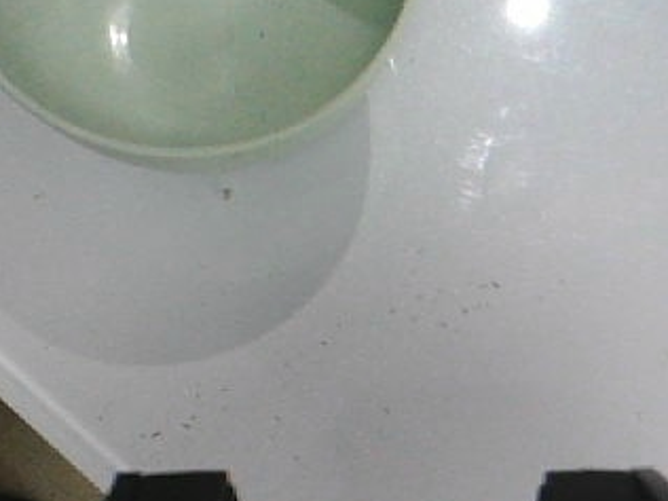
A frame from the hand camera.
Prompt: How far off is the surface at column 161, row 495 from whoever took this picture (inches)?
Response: about 4 inches

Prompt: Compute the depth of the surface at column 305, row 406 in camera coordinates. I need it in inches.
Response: about 13 inches

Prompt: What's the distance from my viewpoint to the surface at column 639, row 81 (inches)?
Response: about 14 inches

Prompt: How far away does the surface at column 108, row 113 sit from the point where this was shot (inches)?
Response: about 13 inches

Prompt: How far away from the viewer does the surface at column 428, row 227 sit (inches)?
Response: about 13 inches

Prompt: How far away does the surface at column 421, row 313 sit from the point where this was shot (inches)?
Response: about 13 inches

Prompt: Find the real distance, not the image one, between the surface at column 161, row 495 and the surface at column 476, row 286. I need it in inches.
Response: about 9 inches

